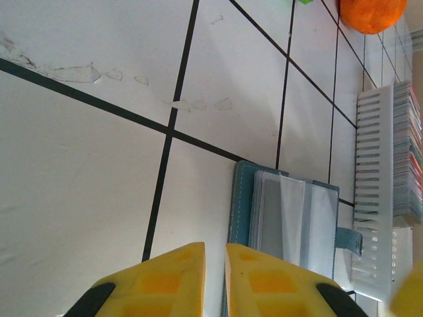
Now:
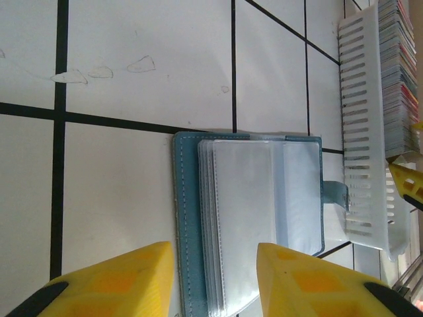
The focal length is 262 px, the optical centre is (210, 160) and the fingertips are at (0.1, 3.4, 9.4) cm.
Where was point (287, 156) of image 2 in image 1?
[314, 198]
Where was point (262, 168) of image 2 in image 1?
[296, 203]
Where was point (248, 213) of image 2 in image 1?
[282, 239]
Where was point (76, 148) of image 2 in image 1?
[175, 158]
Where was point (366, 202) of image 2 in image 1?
[371, 254]
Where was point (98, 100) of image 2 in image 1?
[194, 125]
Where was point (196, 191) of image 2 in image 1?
[248, 211]
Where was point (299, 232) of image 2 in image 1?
[315, 268]
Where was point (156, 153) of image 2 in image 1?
[223, 174]
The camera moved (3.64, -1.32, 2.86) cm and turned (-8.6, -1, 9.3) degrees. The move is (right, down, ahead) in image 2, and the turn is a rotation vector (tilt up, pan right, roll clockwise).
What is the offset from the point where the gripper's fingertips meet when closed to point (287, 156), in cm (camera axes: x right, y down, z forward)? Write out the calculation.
Same point in image 1: (314, 198)
Lens distortion: small
Corrected for the turn = (314, 198) rotated by (8.6, 1, -9.3) degrees = (320, 141)
Parallax in x = 320 - 287 = 33 px
Pixels from centre = 320 - 210 = 110 px
Depth = (focal length * move right - pixels from centre * move ahead) / parallax = (262 * 3.64 - 110 * 2.86) / 33 = (953.68 - 314.6) / 33 = 639.08 / 33 = 19.4 cm
Right of the camera = (x - centre x) * depth / focal length = (287 - 210) * 19.4 / 262 = 5.7 cm
Down from the camera = (y - centre y) * depth / focal length = (156 - 160) * 19.4 / 262 = -0.3 cm
From the fingertips = (right, down, depth) - fingertips = (5.7, -0.3, 19.4) - (0.1, 3.4, 9.4) = (5.6, -3.7, 10.0) cm
Is that point where the fingertips would close? no
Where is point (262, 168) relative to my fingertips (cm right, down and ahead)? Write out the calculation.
Same point in image 1: (296, 203)
Lens distortion: small
Corrected for the turn = (296, 203) rotated by (8.6, 1, -9.3) degrees = (303, 149)
Parallax in x = 303 - 262 = 41 px
Pixels from centre = 303 - 210 = 93 px
Depth = (focal length * move right - pixels from centre * move ahead) / parallax = (262 * 3.64 - 93 * 2.86) / 41 = (953.68 - 265.98) / 41 = 687.7 / 41 = 16.8 cm
Right of the camera = (x - centre x) * depth / focal length = (262 - 210) * 16.8 / 262 = 3.3 cm
Down from the camera = (y - centre y) * depth / focal length = (168 - 160) * 16.8 / 262 = 0.5 cm
From the fingertips = (right, down, depth) - fingertips = (3.3, 0.5, 16.8) - (0.1, 3.4, 9.4) = (3.2, -2.9, 7.4) cm
Is that point where the fingertips would close? no
